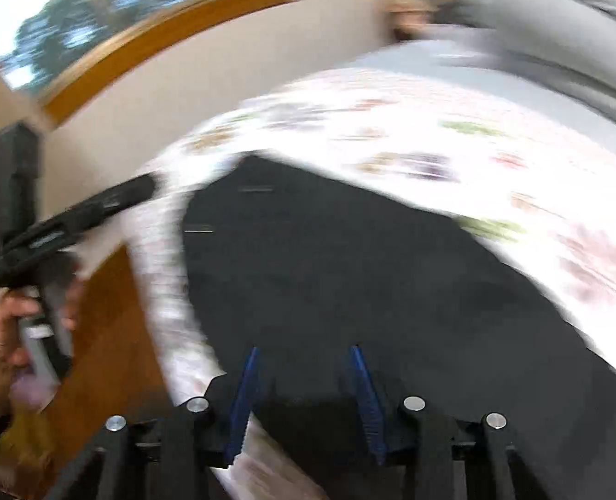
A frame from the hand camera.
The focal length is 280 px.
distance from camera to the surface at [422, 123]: 0.43 m.
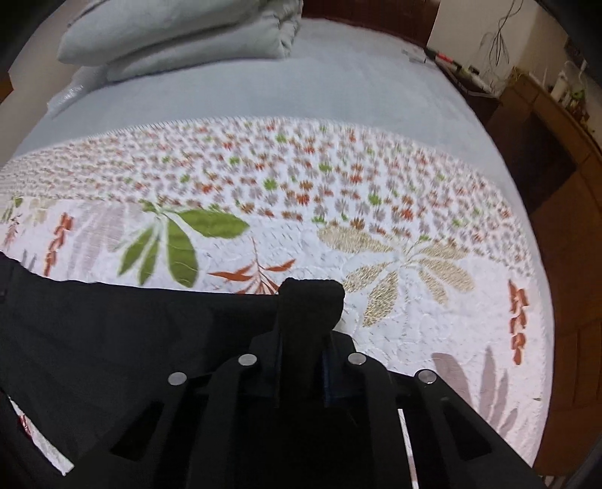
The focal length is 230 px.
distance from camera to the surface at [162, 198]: 0.22 m.
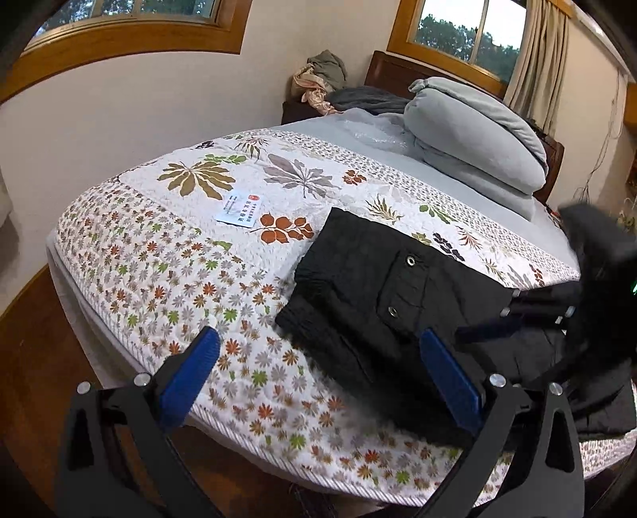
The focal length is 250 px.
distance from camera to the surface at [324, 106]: 1.48 m.
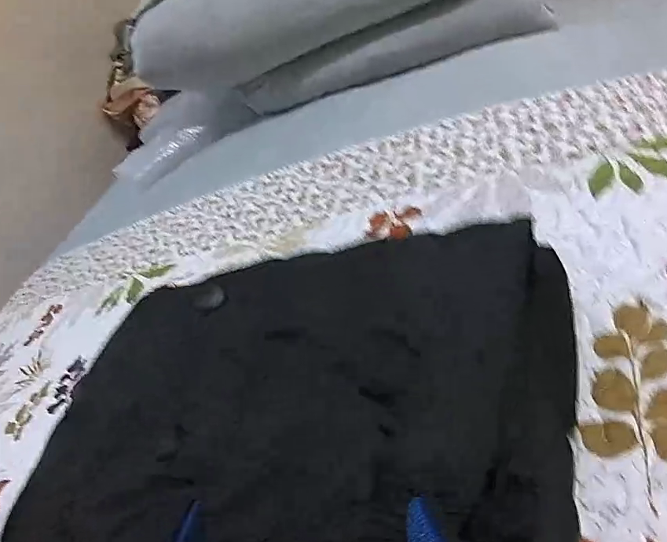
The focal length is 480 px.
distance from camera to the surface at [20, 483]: 0.37 m.
